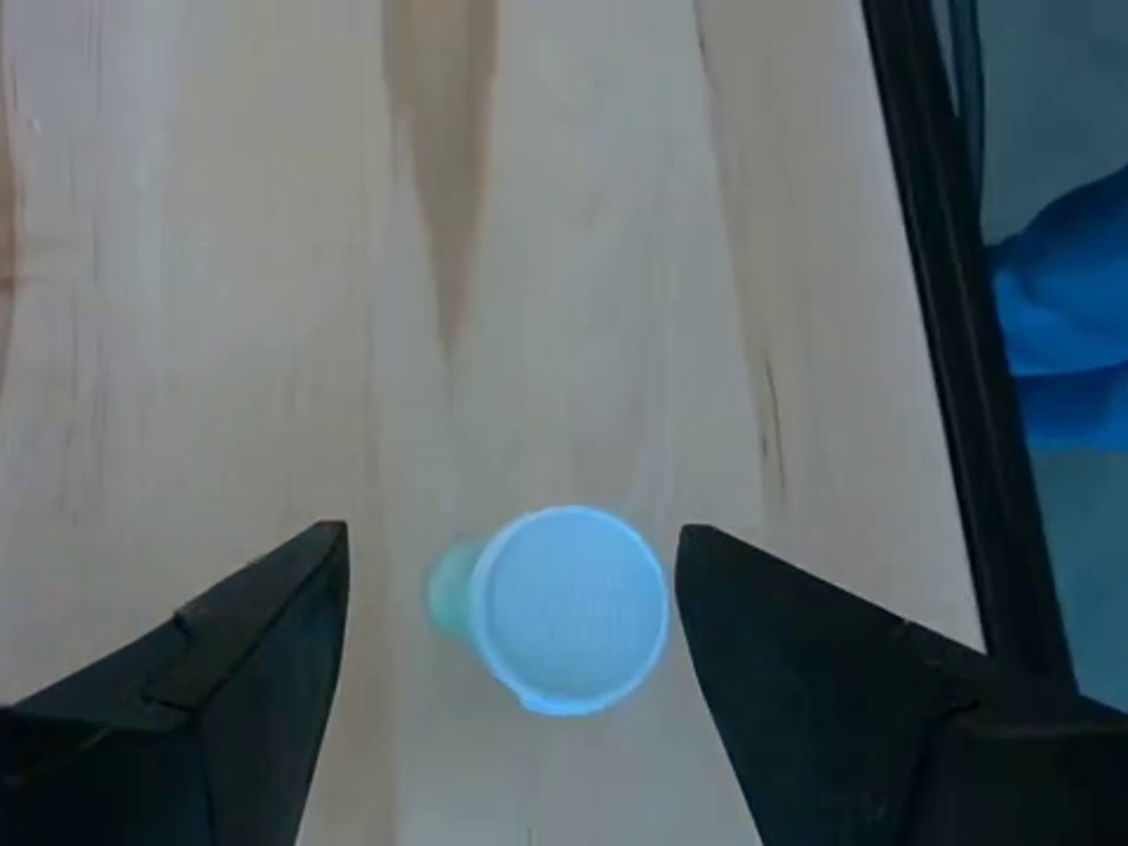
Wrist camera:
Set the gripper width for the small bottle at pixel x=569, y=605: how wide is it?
Approximately 1.0 inches.

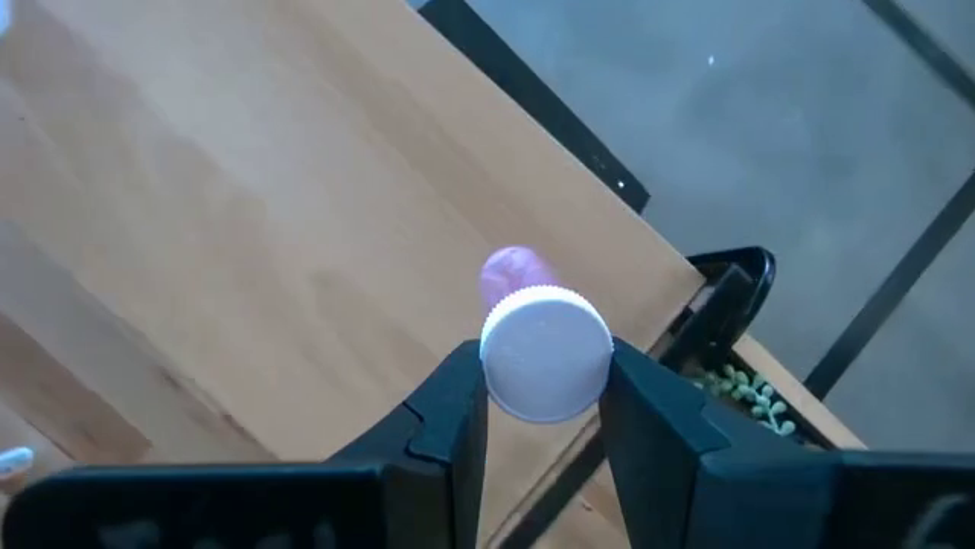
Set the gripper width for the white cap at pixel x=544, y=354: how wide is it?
Approximately 1.0 inches.

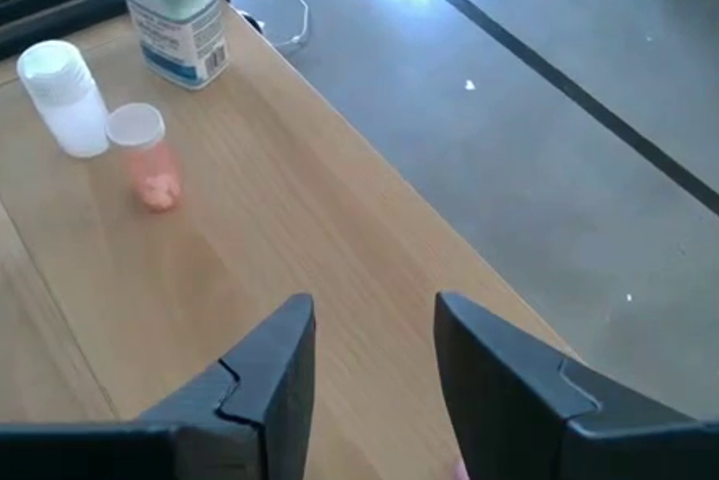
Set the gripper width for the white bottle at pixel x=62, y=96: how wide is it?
Approximately 1.3 inches.

